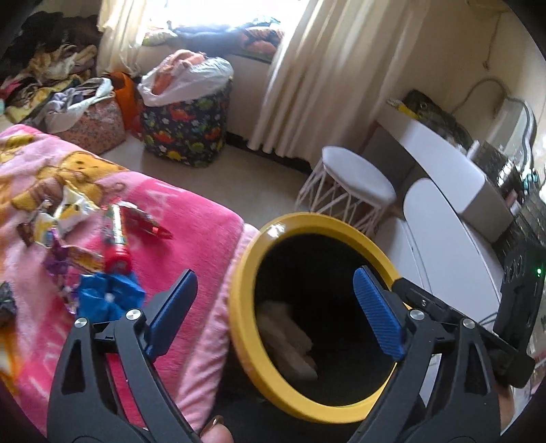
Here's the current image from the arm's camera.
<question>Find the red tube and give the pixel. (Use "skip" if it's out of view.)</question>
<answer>117,238</answer>
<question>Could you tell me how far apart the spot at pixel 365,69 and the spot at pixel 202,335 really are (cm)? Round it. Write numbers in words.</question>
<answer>one hundred twenty-six centimetres</answer>
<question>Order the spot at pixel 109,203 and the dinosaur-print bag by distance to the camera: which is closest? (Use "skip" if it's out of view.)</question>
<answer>the spot at pixel 109,203</answer>
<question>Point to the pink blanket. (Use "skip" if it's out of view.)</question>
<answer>191,224</answer>
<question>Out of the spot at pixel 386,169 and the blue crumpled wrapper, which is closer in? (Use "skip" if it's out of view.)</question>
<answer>the blue crumpled wrapper</answer>
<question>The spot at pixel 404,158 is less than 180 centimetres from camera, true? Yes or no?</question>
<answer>yes</answer>
